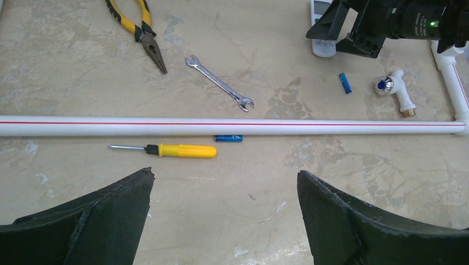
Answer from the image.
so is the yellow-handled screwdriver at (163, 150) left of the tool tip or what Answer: Yes.
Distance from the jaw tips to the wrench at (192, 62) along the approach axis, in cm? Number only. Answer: 26.7
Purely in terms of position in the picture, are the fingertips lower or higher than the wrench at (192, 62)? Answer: Lower.
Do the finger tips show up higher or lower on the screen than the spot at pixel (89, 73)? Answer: Lower.
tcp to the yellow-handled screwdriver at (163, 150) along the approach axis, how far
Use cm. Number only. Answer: 12.0
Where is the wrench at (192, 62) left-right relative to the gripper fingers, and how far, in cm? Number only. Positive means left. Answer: +6.6
